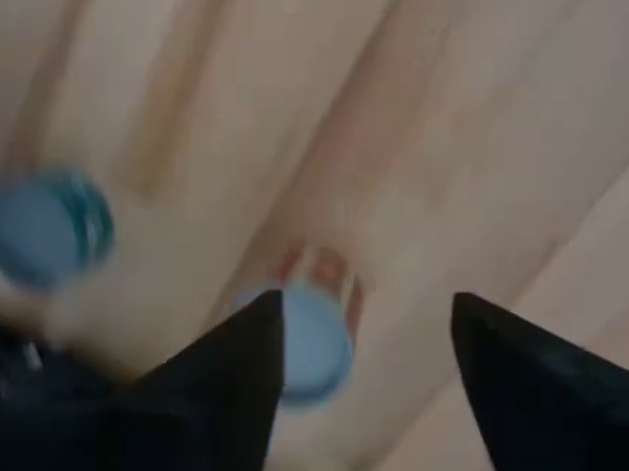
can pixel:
column 307, row 347
